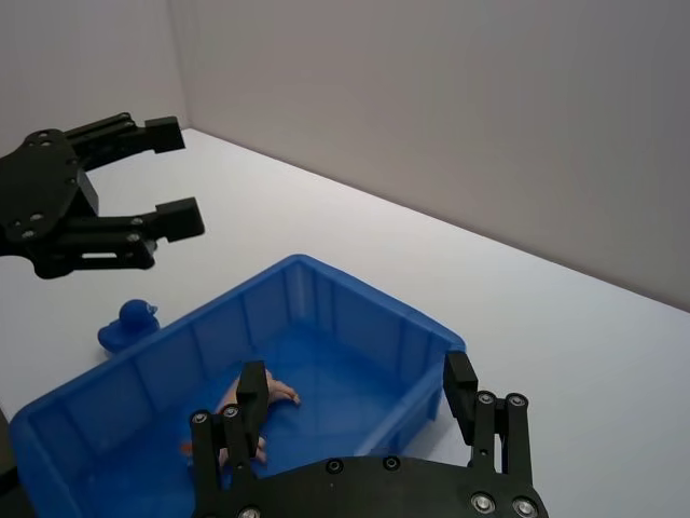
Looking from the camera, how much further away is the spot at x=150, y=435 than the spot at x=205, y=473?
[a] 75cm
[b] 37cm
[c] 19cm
[c] 19cm
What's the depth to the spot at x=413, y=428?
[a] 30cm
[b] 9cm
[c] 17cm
[a] 30cm
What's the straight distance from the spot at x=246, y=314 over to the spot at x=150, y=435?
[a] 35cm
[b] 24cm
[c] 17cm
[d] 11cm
[d] 11cm
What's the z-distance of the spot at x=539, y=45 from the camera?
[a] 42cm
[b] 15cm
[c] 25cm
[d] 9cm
[a] 42cm
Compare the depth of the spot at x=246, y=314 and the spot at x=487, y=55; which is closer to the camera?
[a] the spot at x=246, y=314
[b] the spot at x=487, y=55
[a] the spot at x=246, y=314
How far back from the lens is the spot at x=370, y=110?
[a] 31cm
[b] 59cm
[b] 59cm
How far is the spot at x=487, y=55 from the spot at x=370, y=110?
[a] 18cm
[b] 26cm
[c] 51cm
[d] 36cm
[a] 18cm
